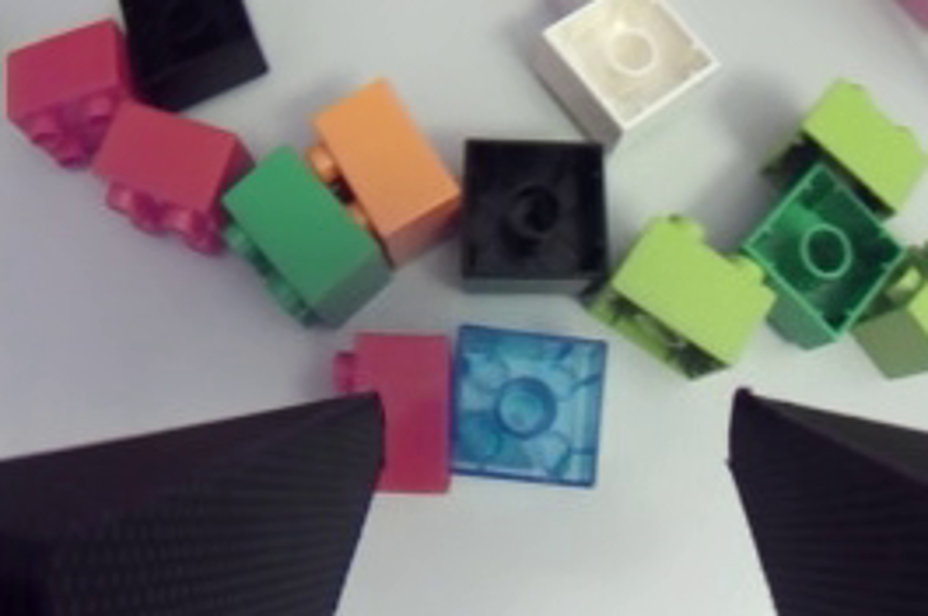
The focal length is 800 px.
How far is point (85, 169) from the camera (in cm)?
18.5
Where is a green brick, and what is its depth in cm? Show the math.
Pixel: (688, 299)
Endpoints: (628, 259), (748, 338)
Span in pixels = sqrt((748 - 628)**2 + (338 - 259)**2) = 144 px
Real span ~ 3.0 cm
Distance = focal length * real span / span in pixels = 800 * 3.0 / 144 = 16.7 cm
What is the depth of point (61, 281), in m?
0.17
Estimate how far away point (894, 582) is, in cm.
6.6
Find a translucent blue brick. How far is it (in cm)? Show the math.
Pixel: (523, 372)
Endpoints: (518, 476), (534, 333)
Span in pixels = sqrt((534 - 518)**2 + (476 - 333)**2) = 144 px
Real span ~ 3.0 cm
Distance = focal length * real span / span in pixels = 800 * 3.0 / 144 = 16.7 cm
